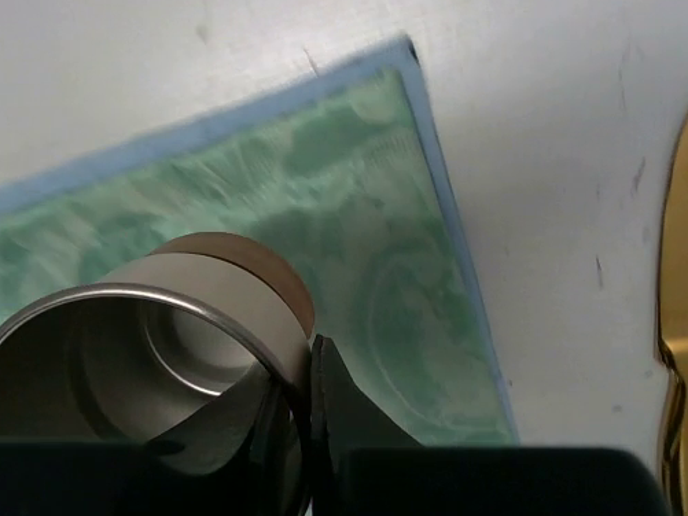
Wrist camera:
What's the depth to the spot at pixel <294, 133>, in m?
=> approximately 0.236 m
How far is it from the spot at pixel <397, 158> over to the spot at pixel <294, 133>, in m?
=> approximately 0.046 m
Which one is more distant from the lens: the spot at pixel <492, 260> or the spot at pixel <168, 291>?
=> the spot at pixel <492, 260>
